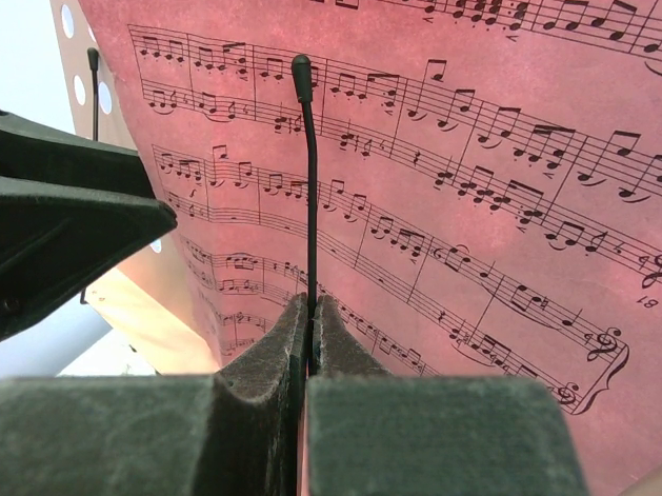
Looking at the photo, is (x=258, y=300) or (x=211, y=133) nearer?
(x=211, y=133)

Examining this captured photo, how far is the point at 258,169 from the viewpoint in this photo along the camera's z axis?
16.2 centimetres

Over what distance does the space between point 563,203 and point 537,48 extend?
3.9 cm

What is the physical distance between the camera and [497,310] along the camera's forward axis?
0.414 feet

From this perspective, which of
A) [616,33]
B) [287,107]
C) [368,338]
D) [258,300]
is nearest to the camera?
[616,33]

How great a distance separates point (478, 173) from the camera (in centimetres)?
11.7

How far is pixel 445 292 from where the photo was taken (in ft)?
0.448

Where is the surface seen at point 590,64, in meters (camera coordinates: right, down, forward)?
(0.060, -0.042, 0.094)

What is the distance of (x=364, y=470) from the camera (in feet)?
0.096

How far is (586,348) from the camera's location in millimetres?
113

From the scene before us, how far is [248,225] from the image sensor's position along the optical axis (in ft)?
0.578

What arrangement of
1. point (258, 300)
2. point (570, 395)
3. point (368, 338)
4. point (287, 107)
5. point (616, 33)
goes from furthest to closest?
point (258, 300), point (368, 338), point (287, 107), point (570, 395), point (616, 33)

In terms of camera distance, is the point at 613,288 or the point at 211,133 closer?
the point at 613,288

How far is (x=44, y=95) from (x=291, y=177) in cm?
82.1

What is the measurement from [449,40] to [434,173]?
0.036m

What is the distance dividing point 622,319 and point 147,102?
16.6 cm

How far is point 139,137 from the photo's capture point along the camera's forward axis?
16.0 centimetres

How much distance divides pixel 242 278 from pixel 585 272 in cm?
13.7

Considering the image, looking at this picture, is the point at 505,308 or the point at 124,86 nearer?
the point at 505,308

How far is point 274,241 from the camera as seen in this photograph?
17.7 cm

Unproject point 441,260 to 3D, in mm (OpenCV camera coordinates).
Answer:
(36, 4, 133)

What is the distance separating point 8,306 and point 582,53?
20.7cm

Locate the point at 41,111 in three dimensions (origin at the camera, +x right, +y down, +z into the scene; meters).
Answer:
(-0.535, -0.253, 0.757)
